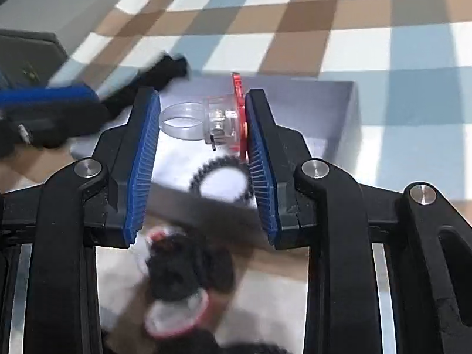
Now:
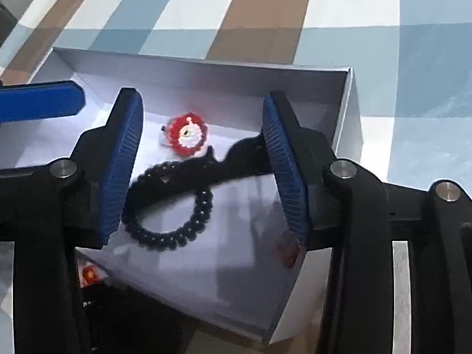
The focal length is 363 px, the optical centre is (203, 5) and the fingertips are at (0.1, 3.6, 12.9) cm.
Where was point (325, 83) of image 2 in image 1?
[335, 92]
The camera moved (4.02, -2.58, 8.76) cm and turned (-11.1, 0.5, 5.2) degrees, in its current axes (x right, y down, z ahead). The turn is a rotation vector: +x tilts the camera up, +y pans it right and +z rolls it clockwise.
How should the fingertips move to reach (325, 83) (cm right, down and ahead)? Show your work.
Same point in image 1: (335, 92)
Lens distortion: large, but it mostly cancels out here
With the camera's turn undone = (335, 92) rotated by (11.1, -0.5, -5.2) degrees = (332, 8)
Parallax in y = 8 - 83 = -75 px
Pixels from centre = 8 - 5 = 3 px
Depth = (focal length * move down - pixels from centre * move ahead) / parallax = (363 * (-2.58) - 3 * 8.76) / (-75) = (-936.54 - 26.28) / (-75) = -962.82 / (-75) = 12.8 cm
Right of the camera ~ 4.6 cm
Down from the camera ~ 2.9 cm
From the fingertips = (right, down, depth) - fingertips = (4.6, 2.9, 12.8) - (0.1, 3.6, 12.9) = (4.5, -0.7, -0.1) cm
Between the fingers? maybe
